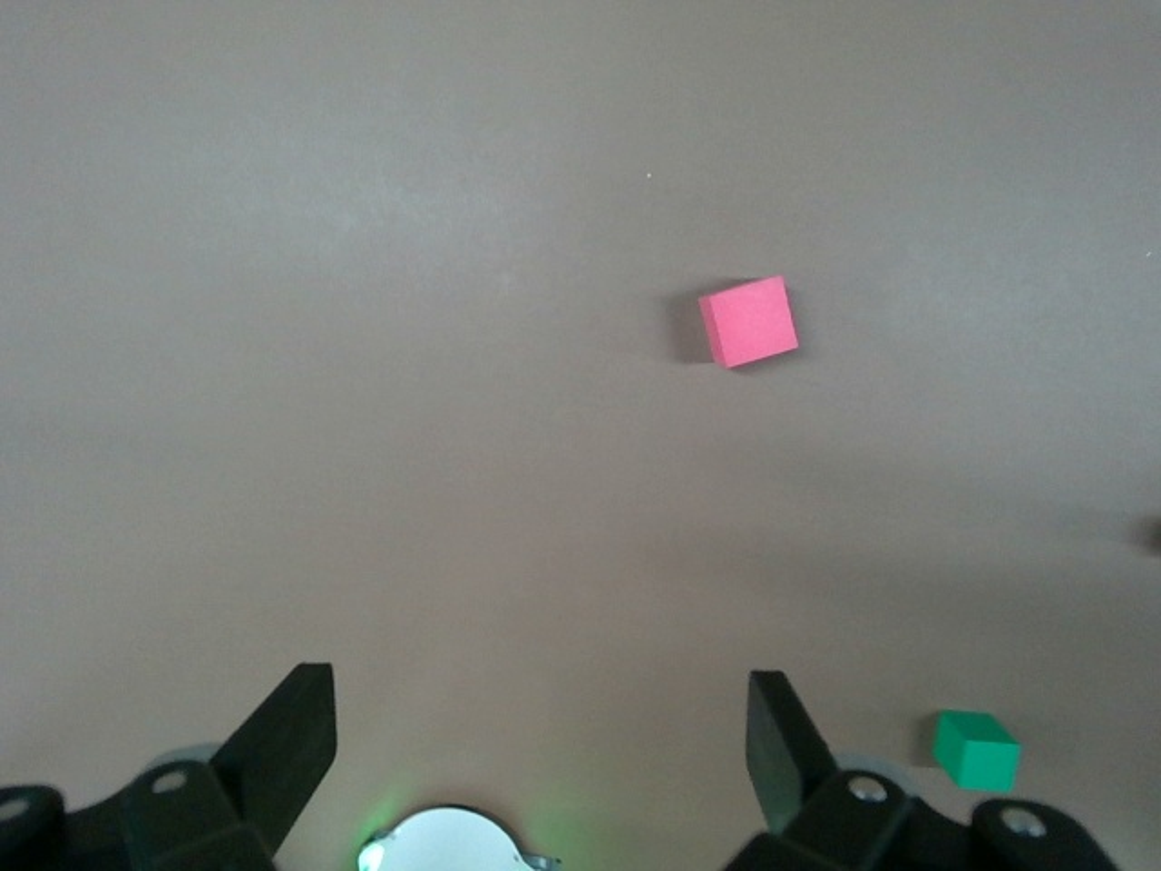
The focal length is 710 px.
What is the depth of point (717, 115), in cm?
58.2
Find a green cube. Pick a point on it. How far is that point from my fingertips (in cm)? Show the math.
Where the fingertips would meet: pixel (542, 709), depth ≈ 16.4 cm
Green cube: pixel (976, 752), depth ≈ 63.5 cm
Forward = object depth − fingertip depth = 63.5 − 16.4 = 47.1 cm
Right of the fingertips ≈ 36.6 cm
Down from the fingertips ≈ 21.9 cm
Distance = √(forward² + right² + down²) = √(47.1² + 36.6² + 21.9²) = 63.5 cm
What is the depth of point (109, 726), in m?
0.702
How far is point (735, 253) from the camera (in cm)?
60.4
